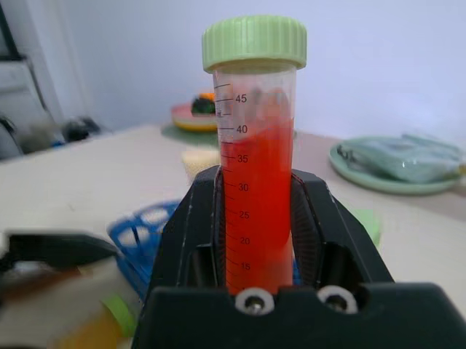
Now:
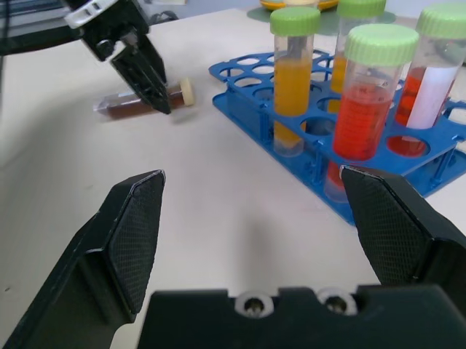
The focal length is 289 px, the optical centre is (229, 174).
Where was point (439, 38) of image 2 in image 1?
hidden
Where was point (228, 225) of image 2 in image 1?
out of view
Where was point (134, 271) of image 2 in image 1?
on the gripper
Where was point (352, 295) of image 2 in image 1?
on the gripper
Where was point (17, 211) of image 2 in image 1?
out of view
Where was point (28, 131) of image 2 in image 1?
out of view
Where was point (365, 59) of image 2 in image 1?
hidden
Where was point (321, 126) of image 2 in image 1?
hidden
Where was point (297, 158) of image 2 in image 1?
out of view
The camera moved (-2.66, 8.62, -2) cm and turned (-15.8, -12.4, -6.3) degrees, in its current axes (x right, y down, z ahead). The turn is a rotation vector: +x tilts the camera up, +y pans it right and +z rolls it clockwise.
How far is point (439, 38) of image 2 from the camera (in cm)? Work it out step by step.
Same point in image 1: hidden, so can't triangulate
Depth by eye ≈ 16.1 cm
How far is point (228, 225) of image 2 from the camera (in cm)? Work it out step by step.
Same point in image 1: out of view, so can't triangulate
Depth by eye ≈ 19.9 cm
